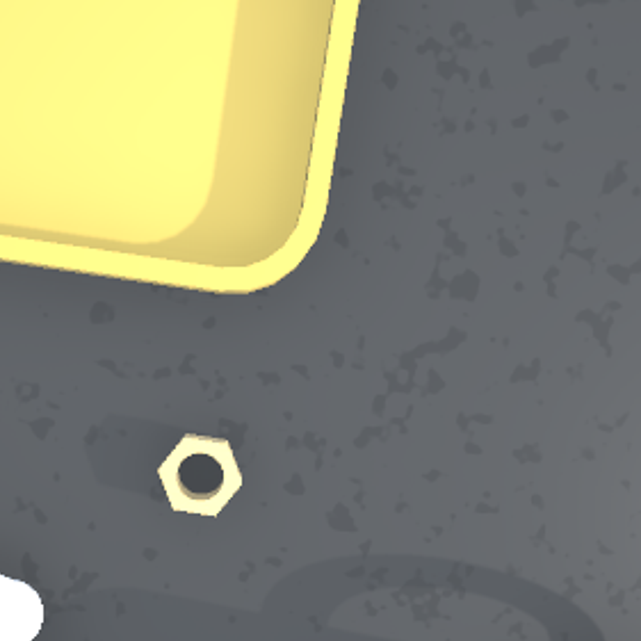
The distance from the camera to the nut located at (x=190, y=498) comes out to 0.299 meters.
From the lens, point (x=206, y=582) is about 0.311 meters away.
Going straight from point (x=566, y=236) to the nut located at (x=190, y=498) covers 0.160 meters.
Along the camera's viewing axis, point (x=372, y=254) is 0.320 meters out.
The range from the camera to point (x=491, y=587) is 0.321 meters.
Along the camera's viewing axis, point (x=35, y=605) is 0.289 meters out.
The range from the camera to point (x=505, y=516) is 0.322 meters.
